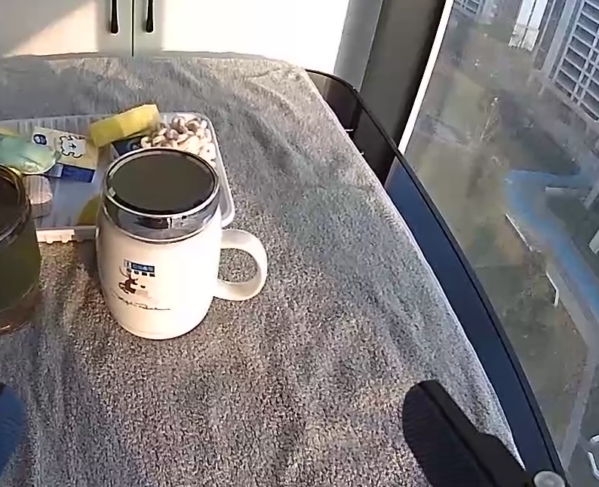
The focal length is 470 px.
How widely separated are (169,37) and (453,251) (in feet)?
1.984

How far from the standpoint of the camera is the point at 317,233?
45.9cm

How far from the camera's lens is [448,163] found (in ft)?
3.751

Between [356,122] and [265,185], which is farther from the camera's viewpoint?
[356,122]

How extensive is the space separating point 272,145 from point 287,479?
385 mm

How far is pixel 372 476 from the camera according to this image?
29.3 cm

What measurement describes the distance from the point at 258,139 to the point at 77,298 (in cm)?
30.8

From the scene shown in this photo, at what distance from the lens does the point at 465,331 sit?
0.417m

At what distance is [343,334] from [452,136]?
0.864 metres

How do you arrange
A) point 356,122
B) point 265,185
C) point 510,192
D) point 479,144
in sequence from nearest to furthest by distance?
1. point 265,185
2. point 356,122
3. point 510,192
4. point 479,144

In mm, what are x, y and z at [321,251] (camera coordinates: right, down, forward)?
(21, 7, 440)

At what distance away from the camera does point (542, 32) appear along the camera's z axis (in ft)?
2.825

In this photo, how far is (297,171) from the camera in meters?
0.524

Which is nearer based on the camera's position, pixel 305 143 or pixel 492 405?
pixel 492 405

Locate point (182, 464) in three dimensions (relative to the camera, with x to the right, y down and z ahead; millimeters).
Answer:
(-72, 144, 270)

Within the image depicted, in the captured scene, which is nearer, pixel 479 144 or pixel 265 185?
pixel 265 185

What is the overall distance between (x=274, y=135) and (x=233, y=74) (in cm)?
19.1

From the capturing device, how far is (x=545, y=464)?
1.084 feet

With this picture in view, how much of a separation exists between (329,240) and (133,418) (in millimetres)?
252

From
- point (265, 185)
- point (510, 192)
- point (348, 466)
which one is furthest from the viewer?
point (510, 192)

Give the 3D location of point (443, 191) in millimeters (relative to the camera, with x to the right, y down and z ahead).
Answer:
(389, -139, 1200)

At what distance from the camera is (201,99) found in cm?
60.9

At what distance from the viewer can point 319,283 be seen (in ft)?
1.349
